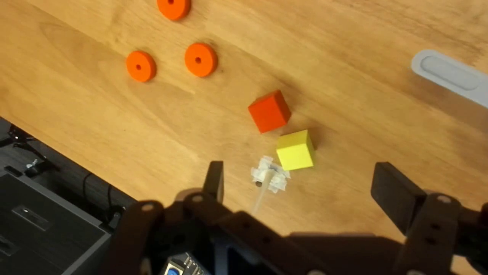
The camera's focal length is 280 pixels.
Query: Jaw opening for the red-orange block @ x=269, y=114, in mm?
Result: 40 millimetres
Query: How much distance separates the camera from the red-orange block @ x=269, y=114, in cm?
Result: 28.9 centimetres
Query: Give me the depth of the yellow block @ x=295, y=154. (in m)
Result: 0.299 metres
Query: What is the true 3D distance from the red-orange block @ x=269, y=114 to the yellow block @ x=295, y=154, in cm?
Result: 5.2 centimetres
